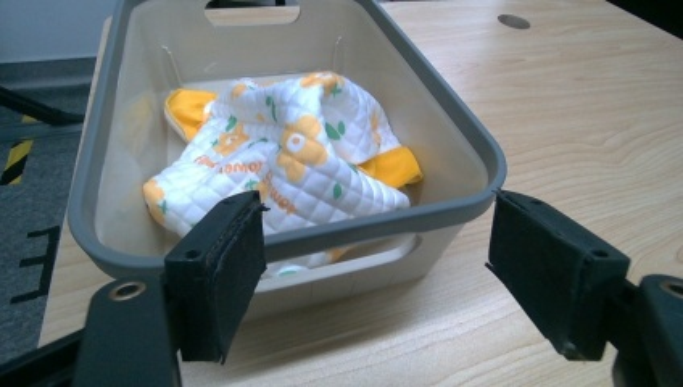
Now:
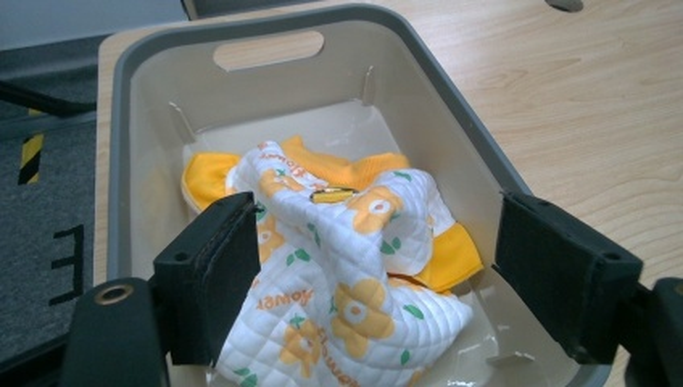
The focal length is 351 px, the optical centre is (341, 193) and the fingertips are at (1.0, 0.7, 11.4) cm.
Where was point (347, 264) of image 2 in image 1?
[292, 109]
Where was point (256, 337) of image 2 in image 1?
[215, 196]
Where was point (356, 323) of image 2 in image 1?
[296, 151]
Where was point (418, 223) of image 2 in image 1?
[358, 109]
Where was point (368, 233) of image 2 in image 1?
[311, 86]
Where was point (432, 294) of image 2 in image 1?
[373, 178]
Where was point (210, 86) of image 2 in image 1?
[198, 38]
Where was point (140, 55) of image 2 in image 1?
out of view
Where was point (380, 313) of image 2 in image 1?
[316, 143]
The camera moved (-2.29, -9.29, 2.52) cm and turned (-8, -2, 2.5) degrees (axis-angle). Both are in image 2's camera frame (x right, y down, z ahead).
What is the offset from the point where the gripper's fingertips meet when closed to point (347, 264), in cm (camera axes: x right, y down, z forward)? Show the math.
In image 1: (292, 109)
Lens distortion: small
Corrected for the turn = (292, 109) rotated by (8, 2, -2.5) degrees = (298, 58)
Parallax in y = 58 - 264 = -206 px
Pixels from centre = 58 - 193 = -135 px
Depth = (focal length * move down - pixels from centre * move ahead) / parallax = (351 * (-9.29) - (-135) * 2.52) / (-206) = (-3260.79 - (-340.2)) / (-206) = -2920.59 / (-206) = 14.2 cm
Right of the camera = (x - centre x) * depth / focal length = (347 - 341) * 14.2 / 351 = 0.2 cm
Down from the camera = (y - centre y) * depth / focal length = (264 - 193) * 14.2 / 351 = 2.9 cm
Offset = (right, down, depth) - fingertips = (0.2, 2.9, 14.2) - (1.0, 0.7, 11.4) = (-0.8, 2.2, 2.8) cm
Would the fingertips close on that exact spot? no
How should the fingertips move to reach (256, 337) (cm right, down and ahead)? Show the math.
In image 1: (215, 196)
Lens distortion: small
Corrected for the turn = (215, 196) rotated by (8, 2, -2.5) degrees = (227, 152)
Parallax in y = 152 - 337 = -185 px
Pixels from centre = 152 - 193 = -41 px
Depth = (focal length * move down - pixels from centre * move ahead) / parallax = (351 * (-9.29) - (-41) * 2.52) / (-185) = (-3260.79 - (-103.32)) / (-185) = -3157.47 / (-185) = 17.1 cm
Right of the camera = (x - centre x) * depth / focal length = (256 - 341) * 17.1 / 351 = -4.1 cm
Down from the camera = (y - centre y) * depth / focal length = (337 - 193) * 17.1 / 351 = 7.0 cm
Offset = (right, down, depth) - fingertips = (-4.1, 7.0, 17.1) - (1.0, 0.7, 11.4) = (-5.1, 6.3, 5.7) cm
Would the fingertips close on that exact spot? no
